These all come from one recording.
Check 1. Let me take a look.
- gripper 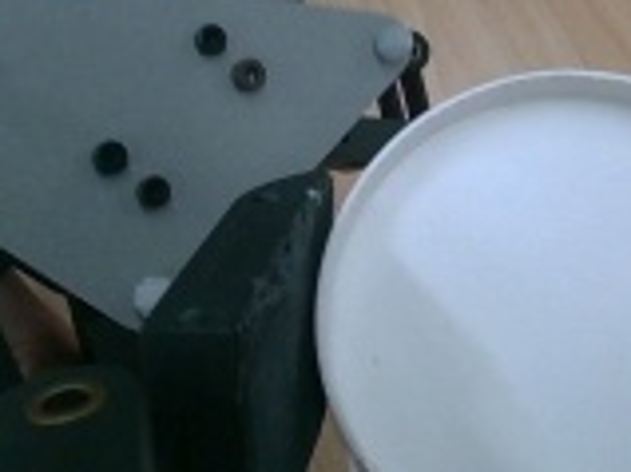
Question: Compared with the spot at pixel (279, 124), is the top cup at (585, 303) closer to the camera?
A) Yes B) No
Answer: A) Yes

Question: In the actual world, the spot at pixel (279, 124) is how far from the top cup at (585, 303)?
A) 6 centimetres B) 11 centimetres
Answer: A) 6 centimetres

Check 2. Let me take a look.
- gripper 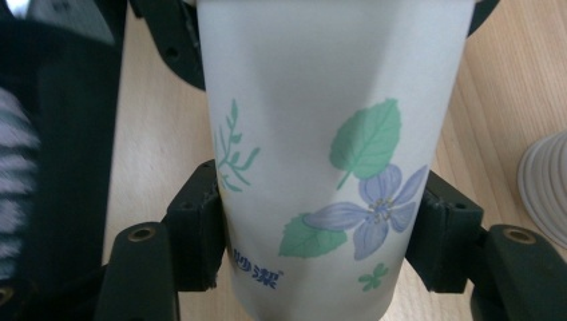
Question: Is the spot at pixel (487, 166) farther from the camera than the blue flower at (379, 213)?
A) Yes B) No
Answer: A) Yes

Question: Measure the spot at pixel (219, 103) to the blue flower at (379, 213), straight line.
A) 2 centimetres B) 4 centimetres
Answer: B) 4 centimetres

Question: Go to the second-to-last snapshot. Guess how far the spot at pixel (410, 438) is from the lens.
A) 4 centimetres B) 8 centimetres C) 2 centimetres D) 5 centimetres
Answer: B) 8 centimetres

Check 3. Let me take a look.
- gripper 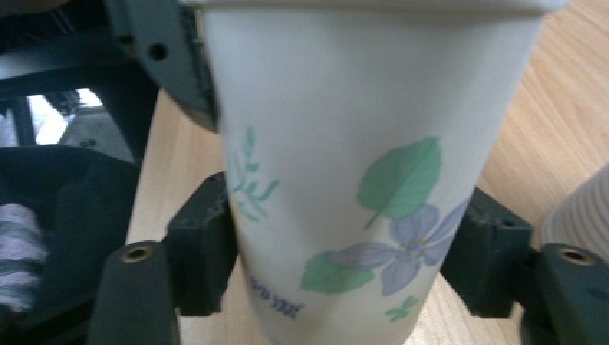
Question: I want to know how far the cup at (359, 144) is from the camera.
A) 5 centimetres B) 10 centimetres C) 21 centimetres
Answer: A) 5 centimetres

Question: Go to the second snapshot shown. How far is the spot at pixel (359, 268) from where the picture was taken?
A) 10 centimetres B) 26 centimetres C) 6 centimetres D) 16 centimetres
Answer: C) 6 centimetres

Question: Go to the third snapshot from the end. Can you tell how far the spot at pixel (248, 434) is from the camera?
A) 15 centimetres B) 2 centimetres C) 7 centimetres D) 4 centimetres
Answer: C) 7 centimetres

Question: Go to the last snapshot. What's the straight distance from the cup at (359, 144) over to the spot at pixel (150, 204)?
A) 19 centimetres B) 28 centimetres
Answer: A) 19 centimetres

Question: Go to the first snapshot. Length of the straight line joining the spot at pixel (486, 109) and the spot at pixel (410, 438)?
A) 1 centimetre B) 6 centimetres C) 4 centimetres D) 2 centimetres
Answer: C) 4 centimetres

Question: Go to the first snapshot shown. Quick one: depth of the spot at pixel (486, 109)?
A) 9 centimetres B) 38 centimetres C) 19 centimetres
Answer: A) 9 centimetres

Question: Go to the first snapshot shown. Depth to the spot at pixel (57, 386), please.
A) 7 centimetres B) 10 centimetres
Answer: A) 7 centimetres

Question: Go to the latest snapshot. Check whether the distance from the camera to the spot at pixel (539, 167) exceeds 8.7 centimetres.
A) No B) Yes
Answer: B) Yes

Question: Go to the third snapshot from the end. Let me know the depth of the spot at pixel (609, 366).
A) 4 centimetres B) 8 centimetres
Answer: B) 8 centimetres

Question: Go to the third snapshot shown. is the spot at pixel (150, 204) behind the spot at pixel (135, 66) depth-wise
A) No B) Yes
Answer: A) No

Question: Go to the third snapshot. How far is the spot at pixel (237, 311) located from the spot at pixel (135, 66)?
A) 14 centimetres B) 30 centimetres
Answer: B) 30 centimetres

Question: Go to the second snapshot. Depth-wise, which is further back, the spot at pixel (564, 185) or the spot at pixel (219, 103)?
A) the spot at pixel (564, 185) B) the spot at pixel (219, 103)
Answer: A) the spot at pixel (564, 185)

